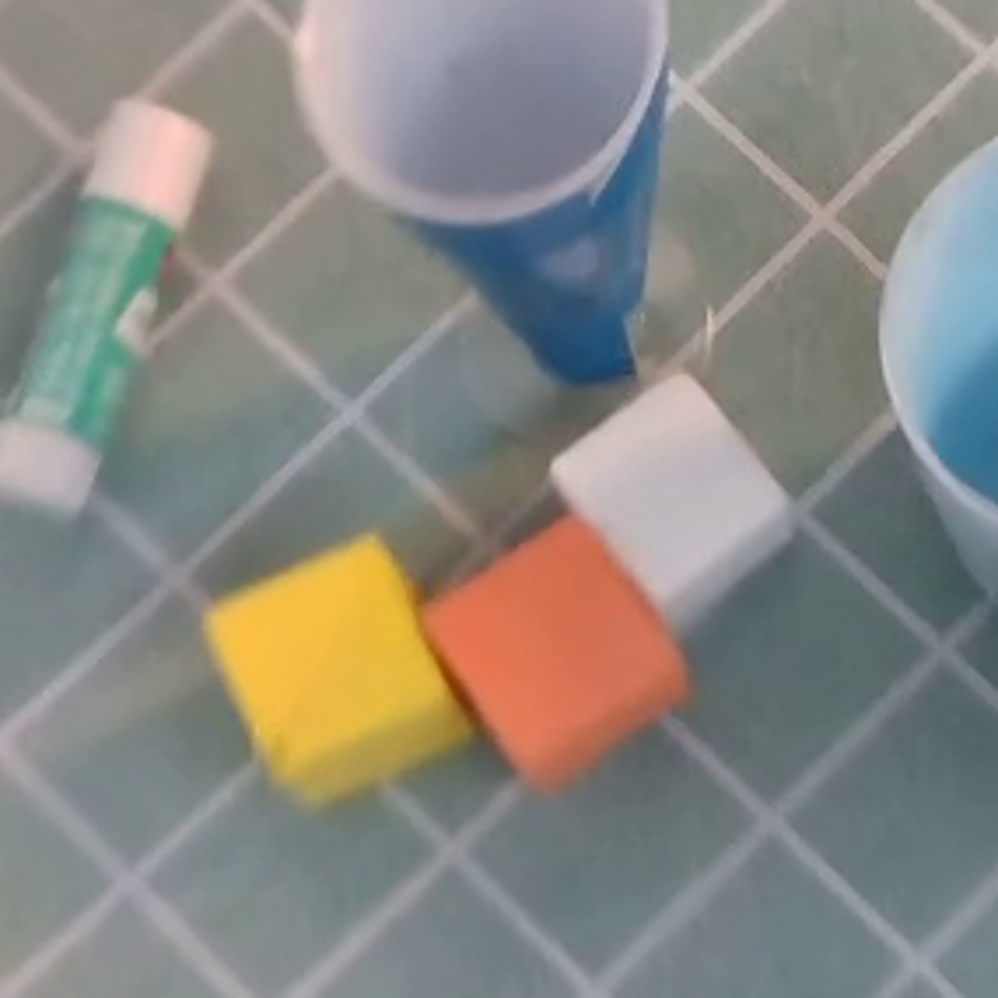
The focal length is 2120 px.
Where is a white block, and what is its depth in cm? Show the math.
Pixel: (667, 477)
Endpoints: (609, 420), (747, 573)
Size in pixels = √((747 - 609)² + (573 - 420)²) = 206 px
True size ≈ 4.0 cm
Distance from the camera = focal length · true size / size in pixels = 2120 · 4.0 / 206 = 41.2 cm
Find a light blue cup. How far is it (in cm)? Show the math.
Pixel: (484, 8)
Endpoints: (300, 92), (659, 133)
Size in pixels = √((659 - 300)² + (133 - 92)²) = 361 px
True size ≈ 5.2 cm
Distance from the camera = focal length · true size / size in pixels = 2120 · 5.2 / 361 = 30.5 cm
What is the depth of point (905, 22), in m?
0.449
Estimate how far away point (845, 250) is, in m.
0.439
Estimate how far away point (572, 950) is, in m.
0.413
